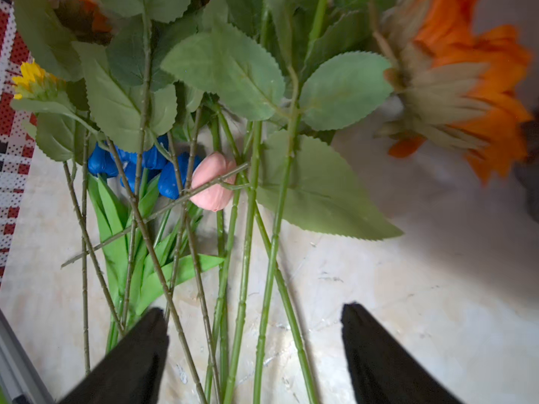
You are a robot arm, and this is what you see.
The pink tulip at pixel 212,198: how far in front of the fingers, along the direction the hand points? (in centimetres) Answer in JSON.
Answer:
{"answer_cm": 10.7}
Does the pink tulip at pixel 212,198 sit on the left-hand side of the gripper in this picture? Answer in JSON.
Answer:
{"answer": true}
